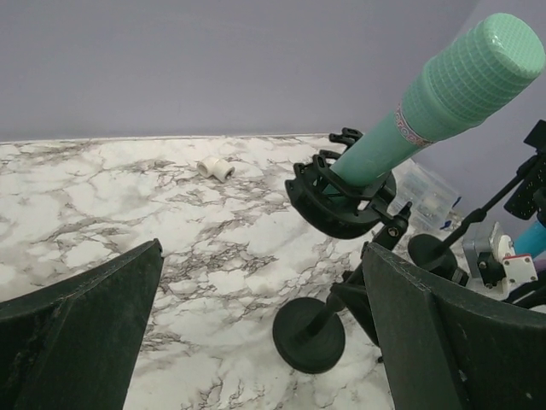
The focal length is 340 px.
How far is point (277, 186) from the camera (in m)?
0.701
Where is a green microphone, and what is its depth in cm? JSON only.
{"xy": [491, 63], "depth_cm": 18.1}
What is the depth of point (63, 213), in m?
0.506
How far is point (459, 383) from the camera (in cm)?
7.3
